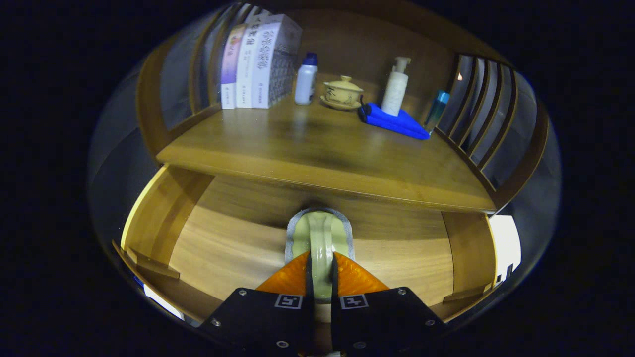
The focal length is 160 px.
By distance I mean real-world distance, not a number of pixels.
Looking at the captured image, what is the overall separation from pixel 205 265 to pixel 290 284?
0.562ft

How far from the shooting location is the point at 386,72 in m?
0.29

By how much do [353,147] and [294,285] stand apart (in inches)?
6.95

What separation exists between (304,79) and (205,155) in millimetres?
231

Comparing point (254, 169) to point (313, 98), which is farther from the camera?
point (313, 98)

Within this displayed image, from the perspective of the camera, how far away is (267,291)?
65mm

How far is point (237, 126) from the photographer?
198 mm

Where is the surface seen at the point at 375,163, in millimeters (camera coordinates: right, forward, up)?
(60, 174, 27)

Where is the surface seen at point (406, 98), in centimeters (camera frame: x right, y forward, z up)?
(23.0, 33.4, 26.9)

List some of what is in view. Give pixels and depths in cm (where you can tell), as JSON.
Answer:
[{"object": "blue folded cloth", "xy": [394, 121], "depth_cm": 25.7}, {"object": "countertop", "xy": [317, 153], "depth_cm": 17.2}, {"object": "saucer", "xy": [340, 106], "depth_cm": 28.0}, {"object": "blue cap", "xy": [310, 59]}, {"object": "drawer", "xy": [233, 248], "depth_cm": 18.6}, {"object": "little teal bottle", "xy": [436, 109], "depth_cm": 26.6}]

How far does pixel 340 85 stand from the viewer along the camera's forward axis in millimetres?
248

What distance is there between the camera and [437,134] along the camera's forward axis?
33.7 cm

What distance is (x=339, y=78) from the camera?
0.32m

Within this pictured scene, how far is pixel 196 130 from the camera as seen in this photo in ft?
0.59

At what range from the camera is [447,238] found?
0.755 ft

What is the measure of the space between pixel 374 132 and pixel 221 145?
223mm

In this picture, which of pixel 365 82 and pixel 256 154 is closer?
pixel 256 154

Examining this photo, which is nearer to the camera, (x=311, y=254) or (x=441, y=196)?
(x=311, y=254)
